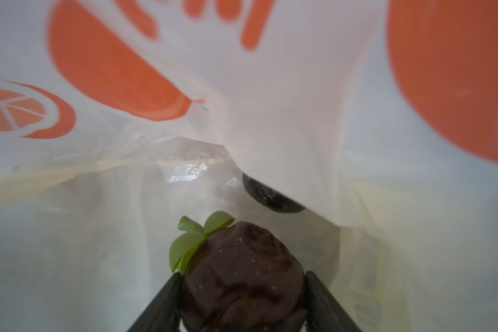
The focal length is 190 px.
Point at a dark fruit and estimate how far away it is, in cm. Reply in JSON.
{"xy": [243, 292], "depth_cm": 7.2}
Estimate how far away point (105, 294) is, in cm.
15.3
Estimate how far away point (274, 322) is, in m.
0.070
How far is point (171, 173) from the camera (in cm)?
16.1
